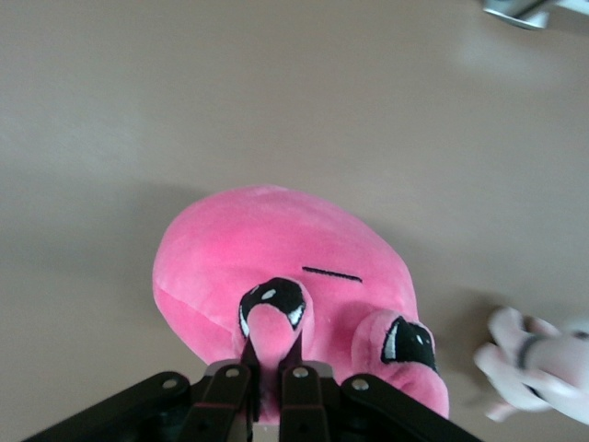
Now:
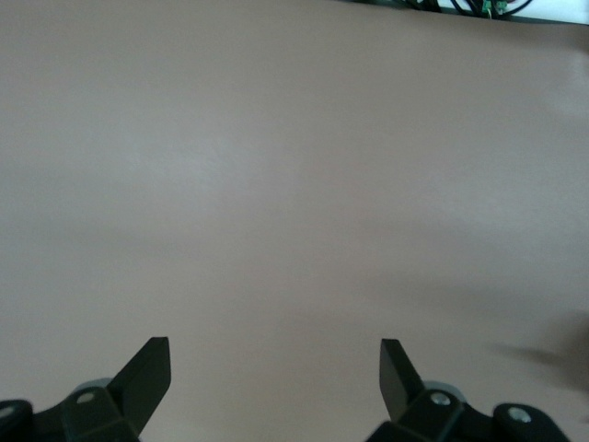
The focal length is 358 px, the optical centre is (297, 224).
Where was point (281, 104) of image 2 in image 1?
[121, 13]
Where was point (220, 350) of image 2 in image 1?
[28, 345]
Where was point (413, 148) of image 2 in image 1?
[292, 90]
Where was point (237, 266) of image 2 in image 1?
[56, 230]
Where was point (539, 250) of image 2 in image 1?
[426, 218]
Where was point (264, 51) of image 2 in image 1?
out of view
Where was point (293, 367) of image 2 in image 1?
[134, 364]
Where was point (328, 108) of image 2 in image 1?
[186, 27]
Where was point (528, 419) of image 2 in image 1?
on the gripper
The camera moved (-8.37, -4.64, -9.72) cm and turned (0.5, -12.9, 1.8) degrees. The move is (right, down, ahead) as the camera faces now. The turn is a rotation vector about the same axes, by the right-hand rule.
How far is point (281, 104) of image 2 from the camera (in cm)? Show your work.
Same point in image 1: (121, 13)
Lens distortion: small
Corrected for the turn = (121, 13) rotated by (-0.5, 12.9, -1.8) degrees = (207, 38)
Shift in x = 207 - 281 = -74 px
Pixels from centre = 207 - 297 = -90 px
Depth = (focal length × move right - pixels from centre × move ahead) / shift = (358 × (-8.37) - (-90) × (-9.72)) / (-74) = (-2996.46 - 874.8) / (-74) = -3871.26 / (-74) = 52.3 cm
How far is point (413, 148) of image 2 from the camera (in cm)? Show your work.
Same point in image 1: (292, 90)
Lens distortion: small
Corrected for the turn = (292, 90) rotated by (-0.5, 12.9, -1.8) degrees = (369, 90)
Shift in y = 90 - 148 = -58 px
Pixels from centre = 90 - 224 = -134 px
Depth = (focal length × move down - pixels from centre × move ahead) / shift = (358 × (-4.64) - (-134) × (-9.72)) / (-58) = (-1661.12 - 1302.48) / (-58) = -2963.6 / (-58) = 51.1 cm
